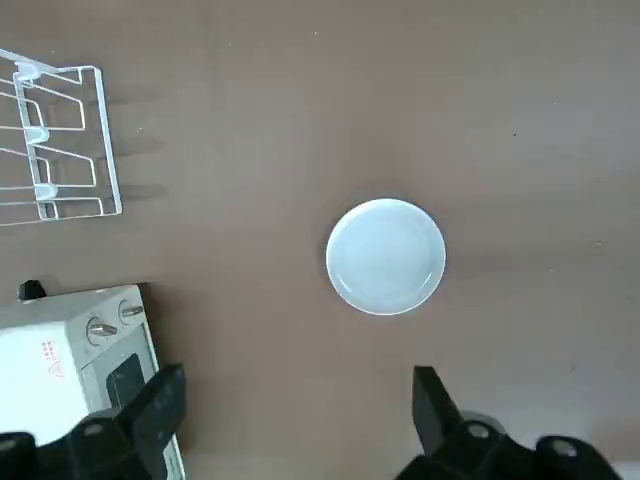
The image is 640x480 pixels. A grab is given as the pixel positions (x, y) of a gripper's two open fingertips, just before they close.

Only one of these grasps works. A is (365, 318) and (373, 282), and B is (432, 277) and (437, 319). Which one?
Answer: A

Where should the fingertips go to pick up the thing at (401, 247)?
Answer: [[398, 260], [429, 212]]

